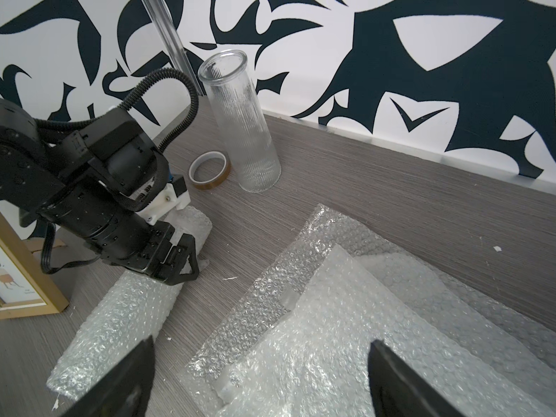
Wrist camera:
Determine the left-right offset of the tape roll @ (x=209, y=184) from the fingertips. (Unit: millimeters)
left: 116
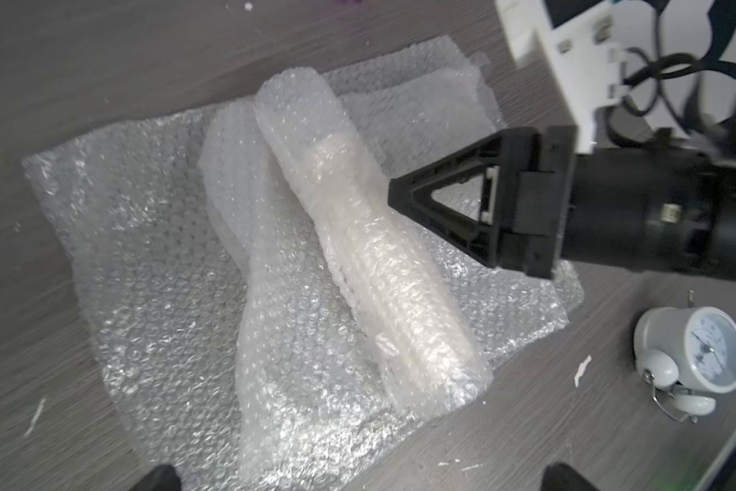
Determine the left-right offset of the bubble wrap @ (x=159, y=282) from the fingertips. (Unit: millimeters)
left: 145
